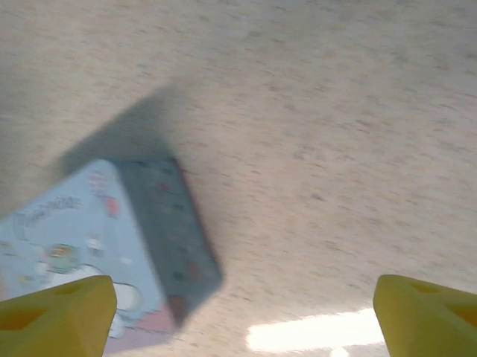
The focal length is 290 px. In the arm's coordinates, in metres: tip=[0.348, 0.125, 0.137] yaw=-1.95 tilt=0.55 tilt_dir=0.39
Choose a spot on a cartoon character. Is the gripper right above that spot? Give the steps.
Cartoon character: at (63, 268)
Where the gripper would land: (313, 216)
Gap right in the picture ≈ -0.173 m
Gap up in the picture ≈ -0.038 m
Picture right, in the arm's axes = (cos(yaw), sin(yaw)) = (cos(-1.95), sin(-1.95)) = (-0.370, -0.929)
Picture up, in the arm's axes = (-sin(yaw), cos(yaw)) = (0.929, -0.370)
Move = gap right × picture right + gap up × picture up = -0.173 × (-0.370, -0.929) + (-0.038) × (0.929, -0.370) = (0.029, 0.175) m
Target = tip + move = (0.348, 0.125) + (0.029, 0.175) = (0.377, 0.300) m
Distance to move = √(0.029² + 0.175²) = 0.177 m
Lined up (within 0.02 m)? 0.177 ≥ 0.02, so no
